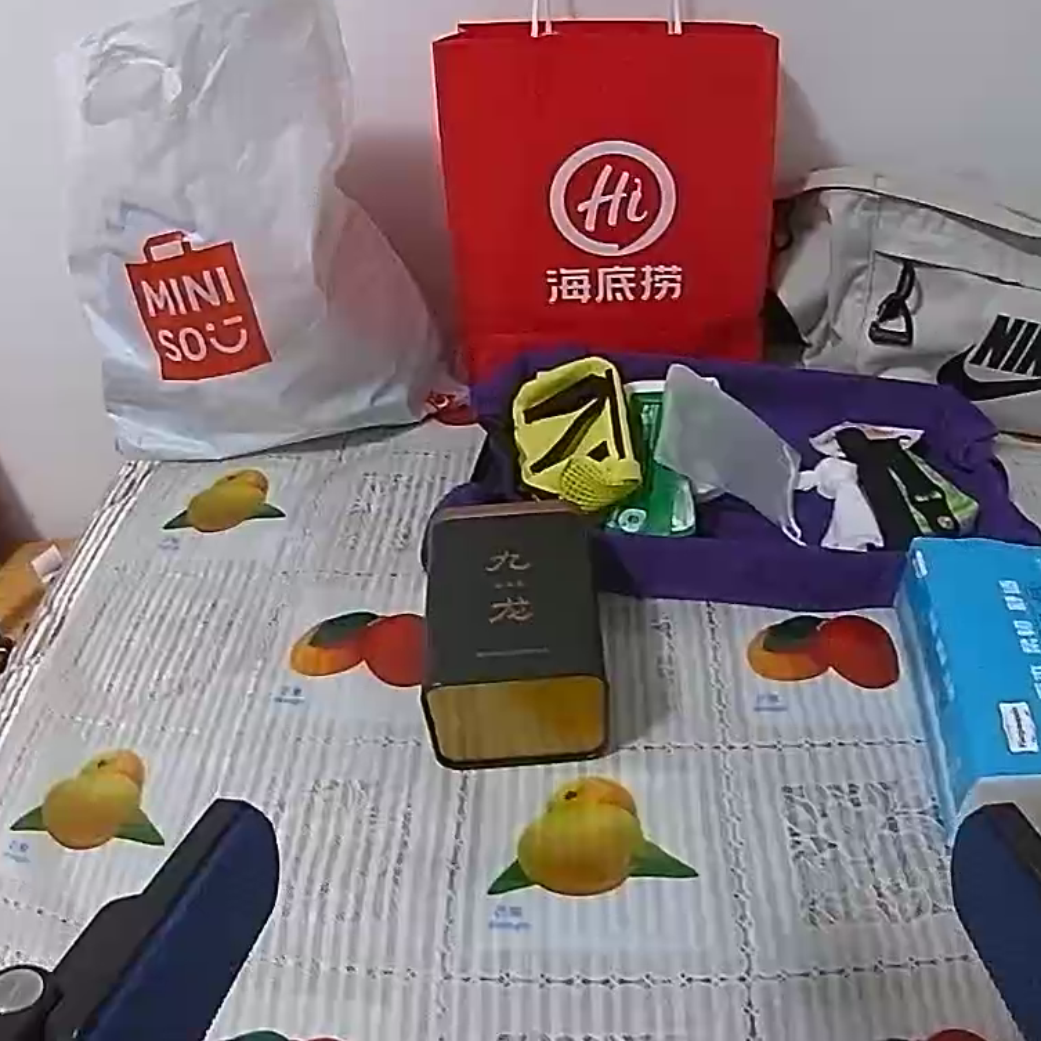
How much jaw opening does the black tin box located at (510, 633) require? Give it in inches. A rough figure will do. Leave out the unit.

3

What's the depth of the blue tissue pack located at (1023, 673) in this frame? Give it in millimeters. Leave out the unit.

357

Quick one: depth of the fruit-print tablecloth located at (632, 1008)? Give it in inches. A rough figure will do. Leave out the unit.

12

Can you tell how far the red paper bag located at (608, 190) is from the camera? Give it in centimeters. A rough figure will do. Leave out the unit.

54

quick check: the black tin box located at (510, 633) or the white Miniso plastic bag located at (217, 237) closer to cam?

black tin box

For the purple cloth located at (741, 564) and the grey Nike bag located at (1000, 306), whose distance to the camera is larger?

grey Nike bag

